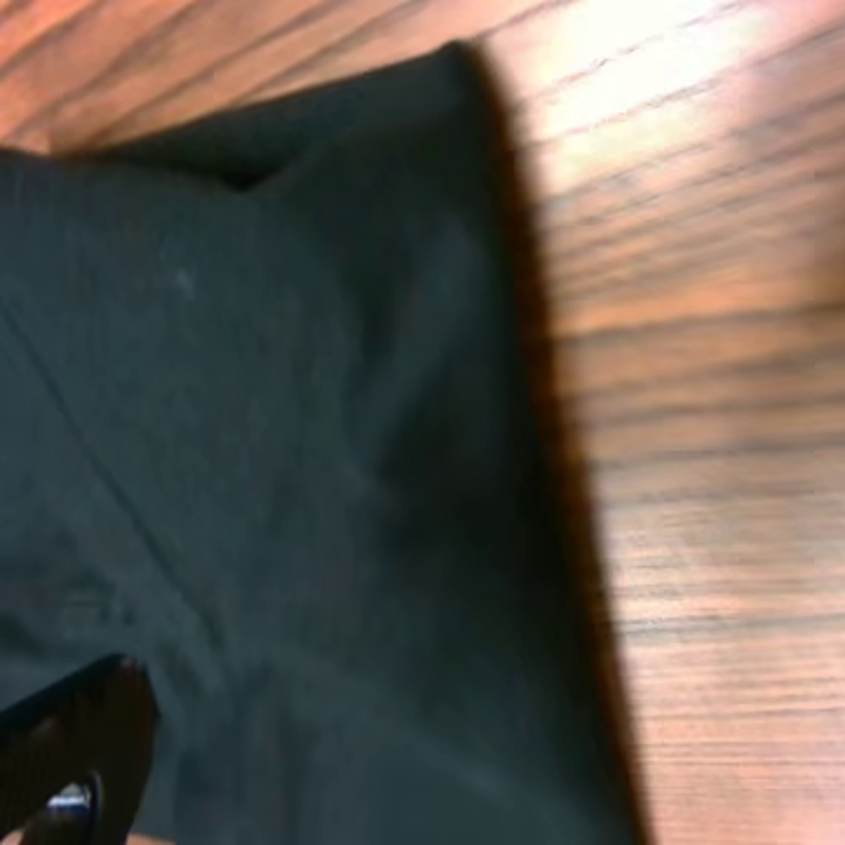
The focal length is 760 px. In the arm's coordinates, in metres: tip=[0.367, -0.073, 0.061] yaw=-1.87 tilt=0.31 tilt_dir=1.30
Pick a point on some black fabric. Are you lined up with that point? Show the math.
Black fabric: pixel (151, 437)
Spot straight below the gripper: (614, 452)
Error right in the image ≈ -0.108 m
Error up in the image ≈ -0.008 m
Image right, in the arm's axes = (cos(yaw), sin(yaw)) = (cos(-1.87), sin(-1.87)) = (-0.295, -0.956)
Image up, in the arm's axes = (-sin(yaw), cos(yaw)) = (0.956, -0.295)
Move = error right × image right + error up × image up = -0.108 × (-0.295, -0.956) + (-0.008) × (0.956, -0.295) = (0.024, 0.106) m
New position = tip + move = (0.367, -0.073) + (0.024, 0.106) = (0.391, 0.033) m
Length of the move = √(0.024² + 0.106²) = 0.109 m
Lined up (within 0.02 m)? 0.109 ≥ 0.02, so no
